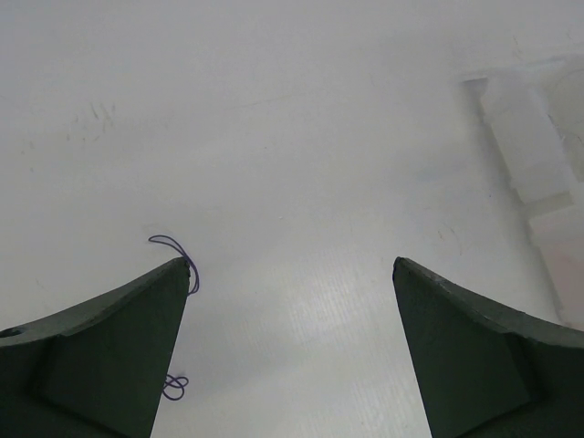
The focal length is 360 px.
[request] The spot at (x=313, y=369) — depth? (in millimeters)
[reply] Roughly 355mm.
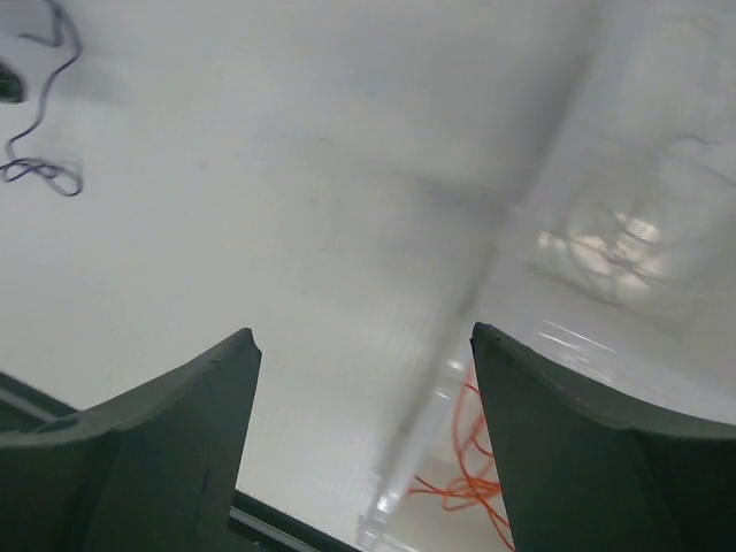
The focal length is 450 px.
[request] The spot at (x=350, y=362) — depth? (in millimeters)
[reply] Roughly 294mm.
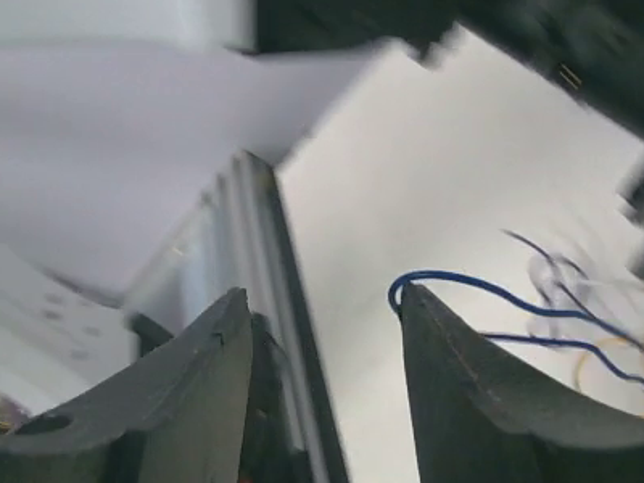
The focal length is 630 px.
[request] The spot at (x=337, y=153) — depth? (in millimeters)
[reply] Roughly 545mm.
